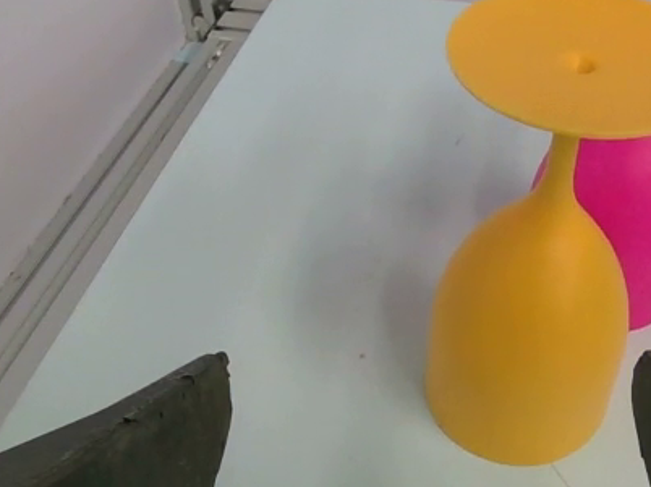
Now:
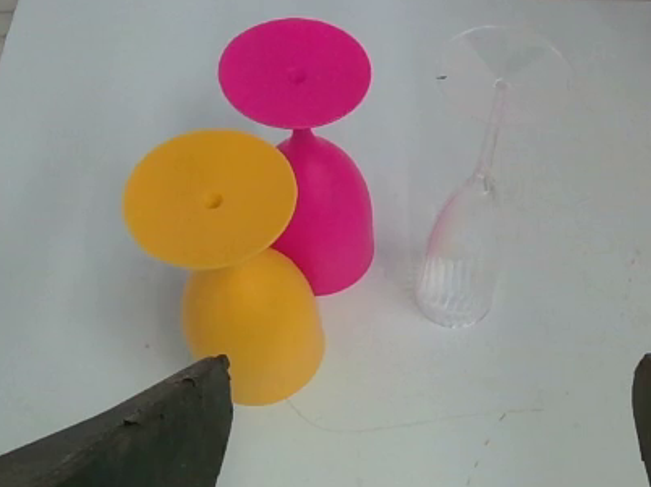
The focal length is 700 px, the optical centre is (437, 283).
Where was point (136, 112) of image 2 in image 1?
[383, 103]
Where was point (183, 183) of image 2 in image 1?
[535, 39]
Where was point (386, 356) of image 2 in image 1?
out of view
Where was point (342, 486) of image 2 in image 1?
out of view
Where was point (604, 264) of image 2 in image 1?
out of view
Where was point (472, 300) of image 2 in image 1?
out of view
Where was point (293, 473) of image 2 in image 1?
out of view
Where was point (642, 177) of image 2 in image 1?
out of view
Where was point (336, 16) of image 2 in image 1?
hidden
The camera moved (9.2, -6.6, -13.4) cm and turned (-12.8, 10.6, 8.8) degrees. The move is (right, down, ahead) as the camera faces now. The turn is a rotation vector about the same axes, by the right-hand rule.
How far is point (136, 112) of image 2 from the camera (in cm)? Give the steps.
Match in image 1: (383, 103)
Lens distortion: small
With the camera's turn undone = (383, 103) rotated by (12.8, -10.6, -8.8) degrees = (194, -65)
Shift in y = -65 − 112 = -177 px
Pixels from centre = -65 − 283 = -348 px
Depth = (focal length × move down − pixels from centre × move ahead) / shift = (700 × (-6.6) − (-348) × (-13.4)) / (-177) = (-4620 − 4663.2) / (-177) = -9283.2 / (-177) = 52.4 cm
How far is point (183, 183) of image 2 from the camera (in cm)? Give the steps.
Match in image 1: (535, 39)
Lens distortion: small
With the camera's turn undone = (535, 39) rotated by (12.8, -10.6, -8.8) degrees = (353, -157)
Shift in y = -157 − 183 = -340 px
Pixels from centre = -157 − 283 = -440 px
Depth = (focal length × move down − pixels from centre × move ahead) / shift = (700 × (-6.6) − (-440) × (-13.4)) / (-340) = (-4620 − 5896) / (-340) = -10516 / (-340) = 30.9 cm
